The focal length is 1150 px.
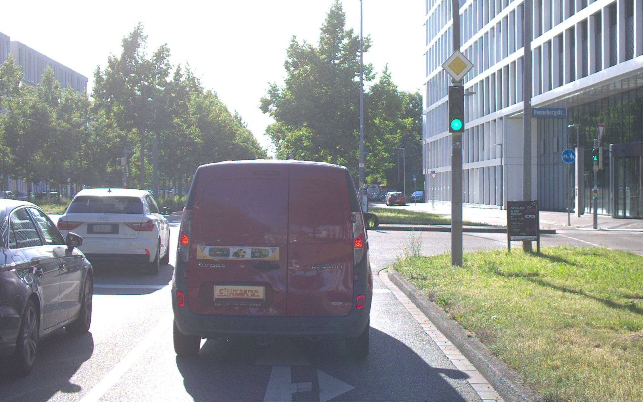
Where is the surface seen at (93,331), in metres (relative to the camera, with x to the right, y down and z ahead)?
(-2.26, 1.34, 11.50)

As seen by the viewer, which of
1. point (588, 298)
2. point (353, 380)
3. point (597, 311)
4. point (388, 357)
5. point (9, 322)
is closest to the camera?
point (9, 322)

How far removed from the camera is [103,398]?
829 cm

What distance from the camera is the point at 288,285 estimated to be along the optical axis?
949cm

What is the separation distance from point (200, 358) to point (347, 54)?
181 ft

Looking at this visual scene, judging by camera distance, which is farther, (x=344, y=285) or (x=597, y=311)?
(x=597, y=311)

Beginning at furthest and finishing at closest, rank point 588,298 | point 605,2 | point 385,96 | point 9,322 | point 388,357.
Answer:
point 385,96 → point 605,2 → point 588,298 → point 388,357 → point 9,322

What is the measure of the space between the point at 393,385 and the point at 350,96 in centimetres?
5386

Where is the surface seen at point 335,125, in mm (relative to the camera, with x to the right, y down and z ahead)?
(857, -3851, 62198)

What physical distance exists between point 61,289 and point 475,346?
12.3 ft

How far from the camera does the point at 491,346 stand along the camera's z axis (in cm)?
1044

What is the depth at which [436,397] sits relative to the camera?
8.65 metres

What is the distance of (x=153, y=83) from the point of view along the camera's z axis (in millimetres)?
64077

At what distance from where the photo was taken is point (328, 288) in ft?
31.3

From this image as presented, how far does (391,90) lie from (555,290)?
47.7 metres

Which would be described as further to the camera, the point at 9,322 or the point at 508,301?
the point at 508,301

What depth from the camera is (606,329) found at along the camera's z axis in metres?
11.6

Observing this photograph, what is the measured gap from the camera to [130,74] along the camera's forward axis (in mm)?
63414

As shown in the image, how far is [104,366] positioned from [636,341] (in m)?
4.79

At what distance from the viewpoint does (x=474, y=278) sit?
1734cm

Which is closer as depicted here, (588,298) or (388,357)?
(388,357)

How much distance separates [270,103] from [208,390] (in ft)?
191

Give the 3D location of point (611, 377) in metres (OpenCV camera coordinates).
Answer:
(2.16, 1.33, 8.49)
